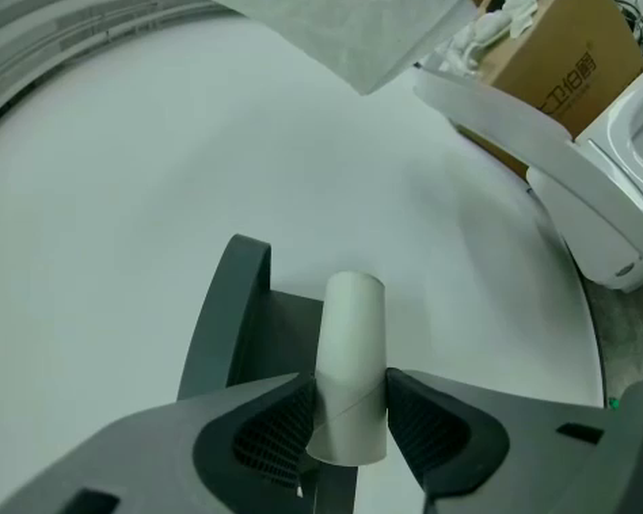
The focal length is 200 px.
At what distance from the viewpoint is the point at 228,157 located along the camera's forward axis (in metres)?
0.275

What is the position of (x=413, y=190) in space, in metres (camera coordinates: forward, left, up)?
(0.342, -0.164, 0.123)

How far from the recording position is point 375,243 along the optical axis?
263 millimetres

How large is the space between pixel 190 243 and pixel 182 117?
0.965ft

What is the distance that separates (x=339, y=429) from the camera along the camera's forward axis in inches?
2.88

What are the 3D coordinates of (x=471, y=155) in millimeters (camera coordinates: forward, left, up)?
(488, -439, 315)

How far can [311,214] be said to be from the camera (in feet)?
0.850

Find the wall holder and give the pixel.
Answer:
(229,323)

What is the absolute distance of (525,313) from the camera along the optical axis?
28.4 centimetres

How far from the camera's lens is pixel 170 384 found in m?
0.135

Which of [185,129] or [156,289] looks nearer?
[156,289]

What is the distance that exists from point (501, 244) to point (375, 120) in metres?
0.413

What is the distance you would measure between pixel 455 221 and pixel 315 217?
0.876 ft

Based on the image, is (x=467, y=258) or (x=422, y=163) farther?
(x=422, y=163)

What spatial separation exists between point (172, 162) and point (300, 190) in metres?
0.190

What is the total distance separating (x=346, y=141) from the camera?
0.368 meters

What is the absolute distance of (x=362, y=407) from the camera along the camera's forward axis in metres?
0.077

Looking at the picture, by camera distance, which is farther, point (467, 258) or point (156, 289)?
point (467, 258)
